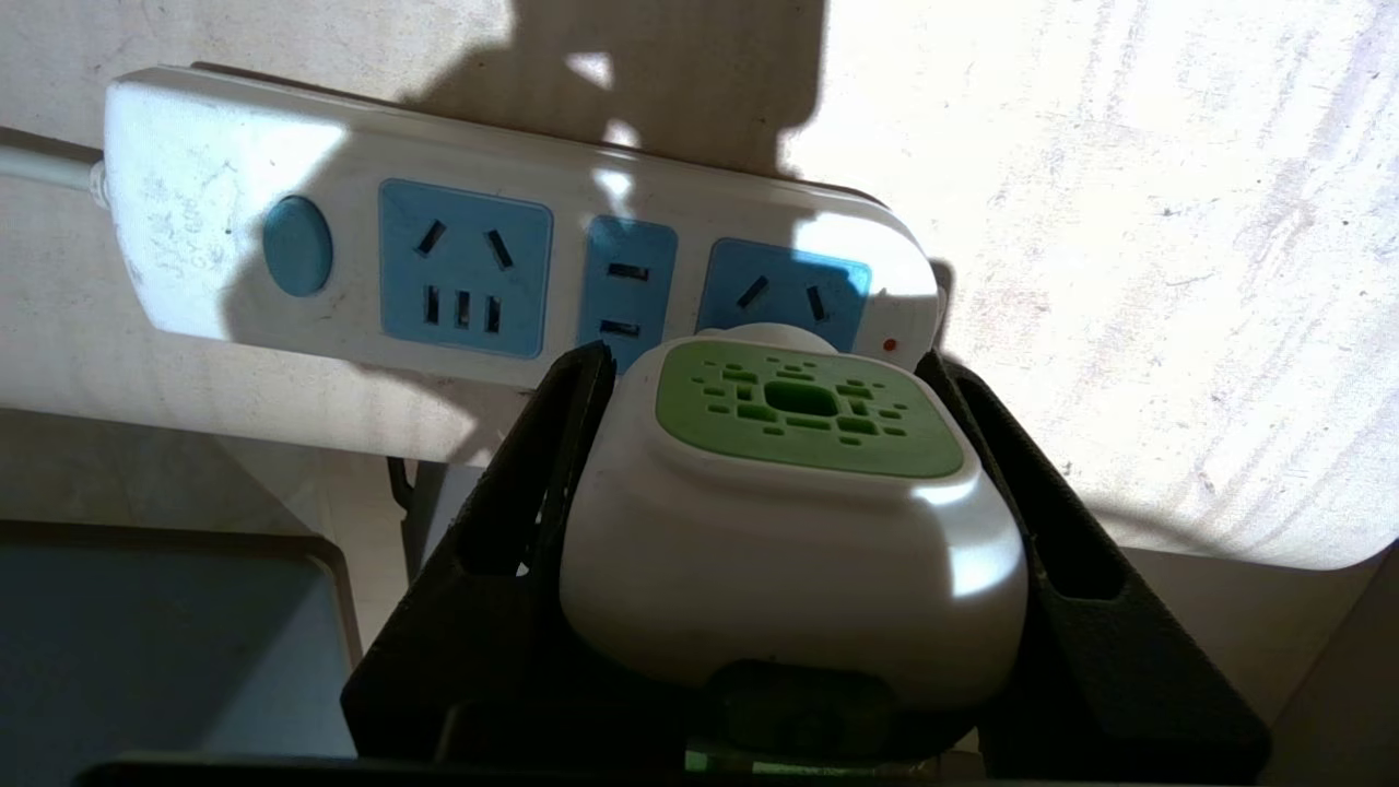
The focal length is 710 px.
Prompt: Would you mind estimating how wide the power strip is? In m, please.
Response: 0.048

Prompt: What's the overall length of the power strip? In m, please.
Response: 0.158

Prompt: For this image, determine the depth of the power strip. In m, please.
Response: 0.126

